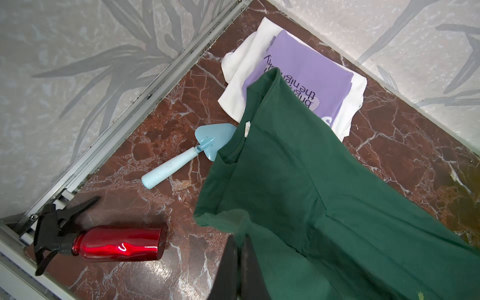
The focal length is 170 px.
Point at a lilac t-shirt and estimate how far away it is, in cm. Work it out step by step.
Location: (319, 81)
Edges: (260, 61), (338, 110)
Span in pixels = √((338 - 260)² + (110 - 61)²) = 92 px
Physical span ≈ 18.7 cm
Distance from the camera = focal length × physical span / span in pixels = 170 × 18.7 / 92 = 34.6 cm
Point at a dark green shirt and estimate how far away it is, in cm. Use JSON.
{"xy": [344, 240], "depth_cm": 33.0}
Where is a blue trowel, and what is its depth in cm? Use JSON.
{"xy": [214, 135], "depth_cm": 32.3}
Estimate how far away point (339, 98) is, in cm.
35.3
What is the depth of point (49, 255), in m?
0.237
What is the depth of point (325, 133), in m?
0.325
